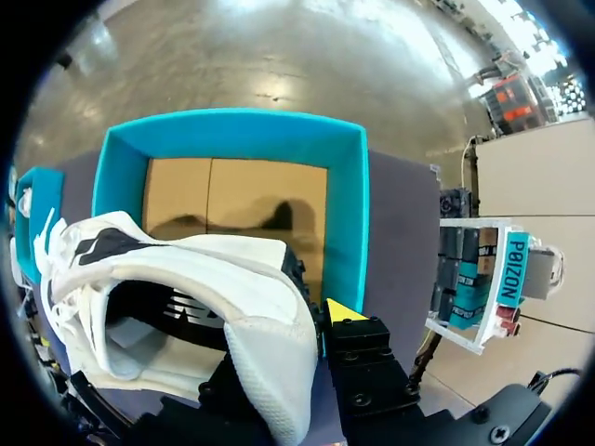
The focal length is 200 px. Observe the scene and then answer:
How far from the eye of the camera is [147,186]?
0.883 feet

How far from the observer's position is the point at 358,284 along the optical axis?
0.224 metres

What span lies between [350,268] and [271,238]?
151 millimetres

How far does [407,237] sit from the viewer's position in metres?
0.406

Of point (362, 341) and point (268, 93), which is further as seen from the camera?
point (268, 93)

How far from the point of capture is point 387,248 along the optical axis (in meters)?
0.392

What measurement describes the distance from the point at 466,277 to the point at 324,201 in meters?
1.199

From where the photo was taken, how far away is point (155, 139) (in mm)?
204

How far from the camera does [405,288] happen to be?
409 mm

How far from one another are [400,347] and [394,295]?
0.175 metres

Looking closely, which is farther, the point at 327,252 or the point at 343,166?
the point at 327,252

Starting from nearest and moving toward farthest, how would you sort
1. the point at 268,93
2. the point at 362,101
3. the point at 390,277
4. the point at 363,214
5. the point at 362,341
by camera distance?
the point at 362,341 < the point at 363,214 < the point at 390,277 < the point at 268,93 < the point at 362,101

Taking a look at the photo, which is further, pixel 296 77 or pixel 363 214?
pixel 296 77

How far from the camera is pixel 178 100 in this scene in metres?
0.924

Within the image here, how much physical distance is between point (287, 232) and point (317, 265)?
0.264 ft

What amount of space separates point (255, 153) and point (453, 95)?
2.920 metres

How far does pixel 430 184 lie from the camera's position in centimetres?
42.6

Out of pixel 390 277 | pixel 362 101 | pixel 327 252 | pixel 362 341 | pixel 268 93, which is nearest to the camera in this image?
pixel 362 341

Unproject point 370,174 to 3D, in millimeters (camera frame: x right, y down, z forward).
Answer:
(124, -112, 381)

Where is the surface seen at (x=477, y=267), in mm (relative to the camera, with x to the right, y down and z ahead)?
(1032, 239, 868)

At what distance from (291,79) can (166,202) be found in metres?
1.354

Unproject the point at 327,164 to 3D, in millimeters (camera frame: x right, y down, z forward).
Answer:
(30, -112, 333)

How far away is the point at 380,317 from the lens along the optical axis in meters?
0.393
